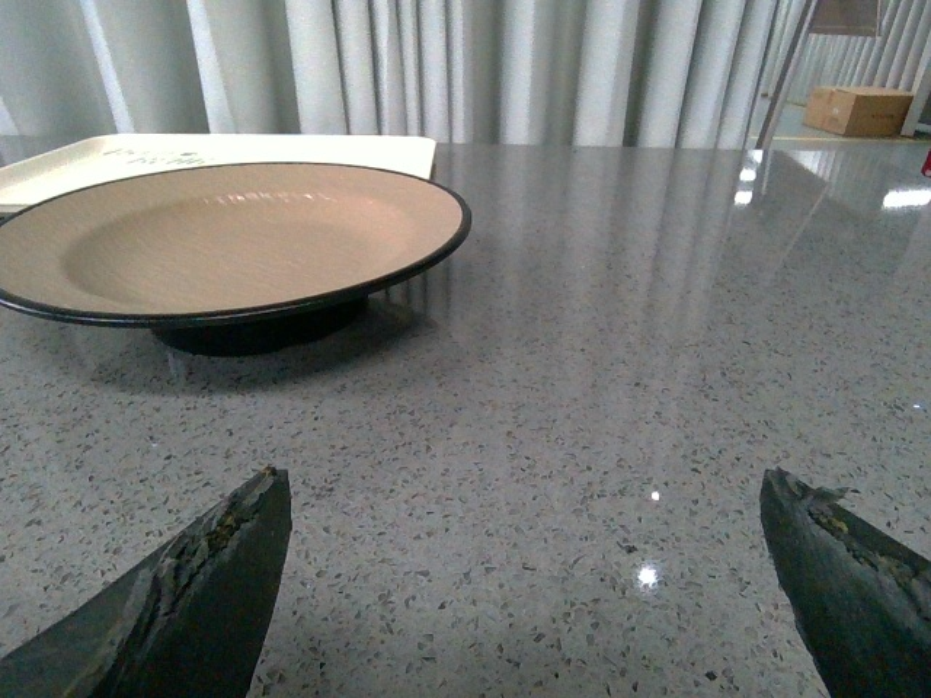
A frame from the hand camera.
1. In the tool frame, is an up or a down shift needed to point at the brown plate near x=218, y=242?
Go down.
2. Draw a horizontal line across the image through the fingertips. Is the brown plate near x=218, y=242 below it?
No.
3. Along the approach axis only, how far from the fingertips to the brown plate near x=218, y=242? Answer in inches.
About 9.7 inches, forward only.
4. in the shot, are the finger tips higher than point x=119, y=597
Yes.
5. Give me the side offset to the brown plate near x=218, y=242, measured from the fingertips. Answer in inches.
6.0 inches left or so.
